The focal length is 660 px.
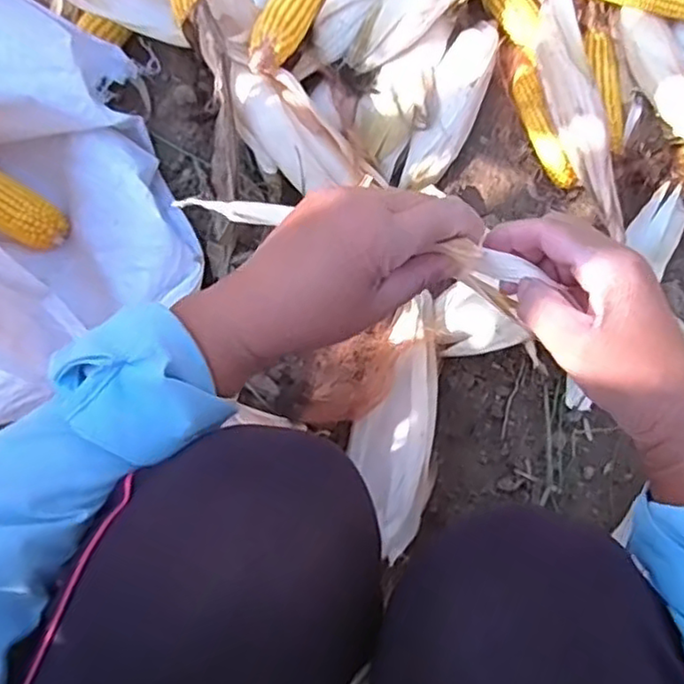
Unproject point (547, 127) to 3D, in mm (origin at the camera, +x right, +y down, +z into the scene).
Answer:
(220, -230, 668)

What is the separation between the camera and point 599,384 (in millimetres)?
290

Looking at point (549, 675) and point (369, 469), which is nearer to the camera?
point (549, 675)

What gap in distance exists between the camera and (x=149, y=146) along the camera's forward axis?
2.368 feet

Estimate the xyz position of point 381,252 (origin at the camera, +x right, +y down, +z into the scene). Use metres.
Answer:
(0.019, -0.042, 0.305)

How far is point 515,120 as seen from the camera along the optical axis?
69.7cm

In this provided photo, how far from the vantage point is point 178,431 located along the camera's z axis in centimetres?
31.0

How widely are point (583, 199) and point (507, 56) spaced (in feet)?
0.61

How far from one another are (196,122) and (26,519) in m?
0.53

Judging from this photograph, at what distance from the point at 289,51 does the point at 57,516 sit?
18.94 inches

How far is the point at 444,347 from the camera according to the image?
644mm

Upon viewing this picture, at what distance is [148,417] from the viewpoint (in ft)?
0.99

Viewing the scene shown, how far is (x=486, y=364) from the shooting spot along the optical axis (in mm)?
673

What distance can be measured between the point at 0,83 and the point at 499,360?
0.53 metres

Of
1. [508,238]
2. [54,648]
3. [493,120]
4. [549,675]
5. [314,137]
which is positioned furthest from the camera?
[493,120]

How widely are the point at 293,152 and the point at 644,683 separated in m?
0.50

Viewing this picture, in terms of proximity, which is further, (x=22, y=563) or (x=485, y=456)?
(x=485, y=456)

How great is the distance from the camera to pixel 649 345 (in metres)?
0.28

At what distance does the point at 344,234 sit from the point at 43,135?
0.52 meters

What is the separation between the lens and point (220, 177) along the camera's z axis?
0.65 meters

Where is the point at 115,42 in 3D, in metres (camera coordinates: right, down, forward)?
(-0.244, -0.328, 0.725)

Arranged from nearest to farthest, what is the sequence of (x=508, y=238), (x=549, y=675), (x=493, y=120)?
(x=549, y=675) → (x=508, y=238) → (x=493, y=120)
